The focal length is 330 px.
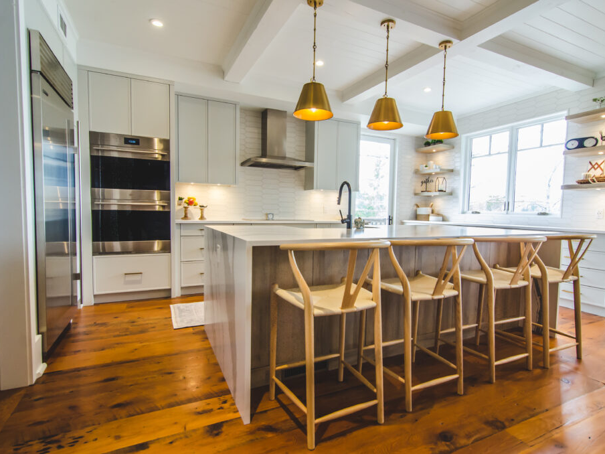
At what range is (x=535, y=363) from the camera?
2227mm

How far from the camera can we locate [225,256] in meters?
1.95

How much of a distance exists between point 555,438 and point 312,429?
1.12 metres

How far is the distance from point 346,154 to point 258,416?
13.5 feet

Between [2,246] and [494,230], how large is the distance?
3.37m

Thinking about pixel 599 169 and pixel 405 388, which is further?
pixel 599 169

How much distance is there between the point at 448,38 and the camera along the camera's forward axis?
9.37ft

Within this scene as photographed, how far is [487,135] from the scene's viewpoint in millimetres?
5234

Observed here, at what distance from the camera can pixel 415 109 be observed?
17.3 ft

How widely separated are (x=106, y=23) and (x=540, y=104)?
5.21 meters

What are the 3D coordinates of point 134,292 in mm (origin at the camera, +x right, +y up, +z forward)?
(-1893, -744, 3802)

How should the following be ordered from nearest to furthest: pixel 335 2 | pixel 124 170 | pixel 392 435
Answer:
pixel 392 435 → pixel 335 2 → pixel 124 170

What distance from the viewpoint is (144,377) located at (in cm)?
204

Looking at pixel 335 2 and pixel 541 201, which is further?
pixel 541 201

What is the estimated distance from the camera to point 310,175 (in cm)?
502

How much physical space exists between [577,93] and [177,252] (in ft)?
17.2

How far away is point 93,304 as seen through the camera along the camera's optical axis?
3.62 m

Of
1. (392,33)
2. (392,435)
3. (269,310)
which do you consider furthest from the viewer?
(392,33)

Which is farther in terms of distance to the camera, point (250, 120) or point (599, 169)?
point (250, 120)

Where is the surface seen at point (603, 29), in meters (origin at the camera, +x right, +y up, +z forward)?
(2.76, 1.80, 2.93)

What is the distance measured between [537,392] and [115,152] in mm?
4169

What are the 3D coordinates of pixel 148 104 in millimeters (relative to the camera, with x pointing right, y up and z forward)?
(-1694, 1350, 3723)

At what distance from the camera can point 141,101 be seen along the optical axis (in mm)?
3694
